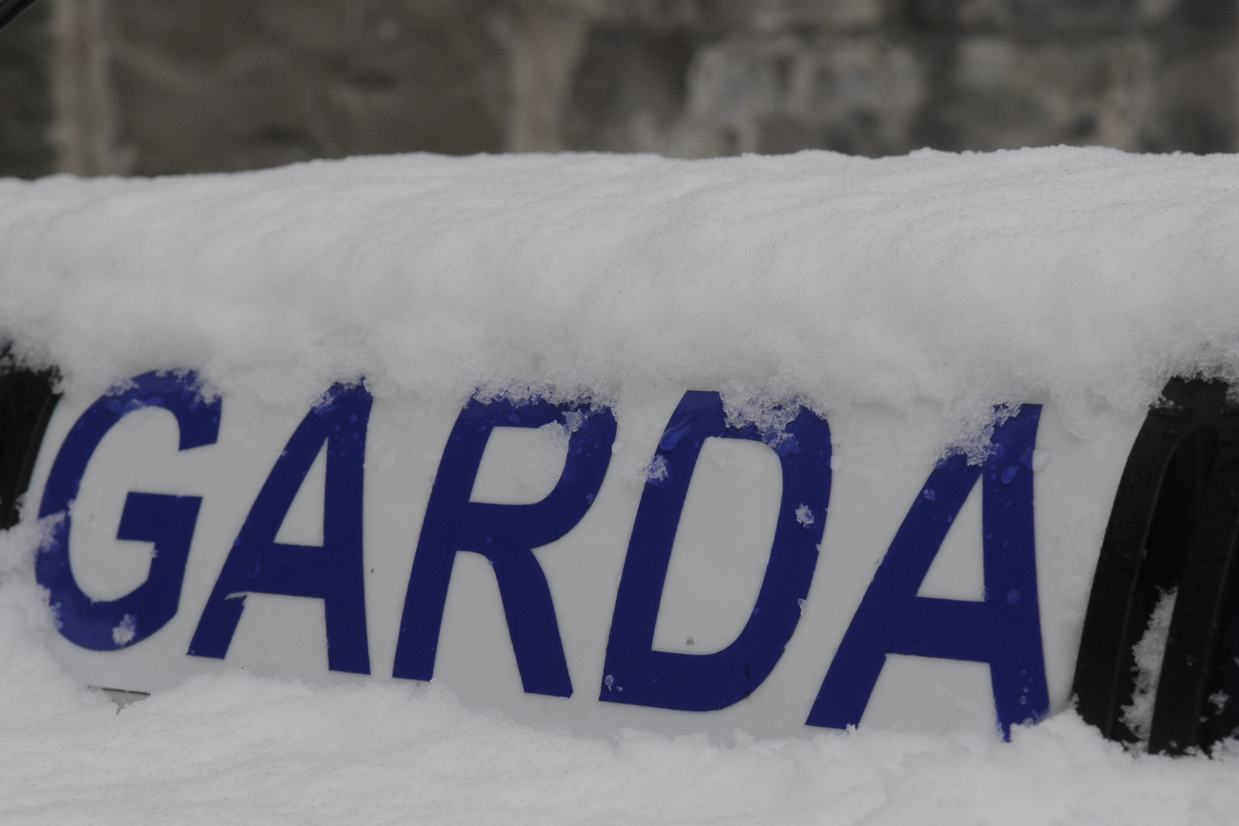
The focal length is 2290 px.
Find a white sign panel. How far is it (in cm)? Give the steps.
Pixel: (575, 558)
Endpoints: (28, 511), (1091, 573)
Size in the image = sqrt((1091 - 28)^2 + (573 - 511)^2) = 1065 px
Physical size: about 34.0 cm
Distance from the camera = focal length * physical size / size in the image = 2290 * 34.0 / 1065 = 73.1 cm
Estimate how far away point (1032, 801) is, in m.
0.63
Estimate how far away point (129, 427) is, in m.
0.82
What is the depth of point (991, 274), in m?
0.69
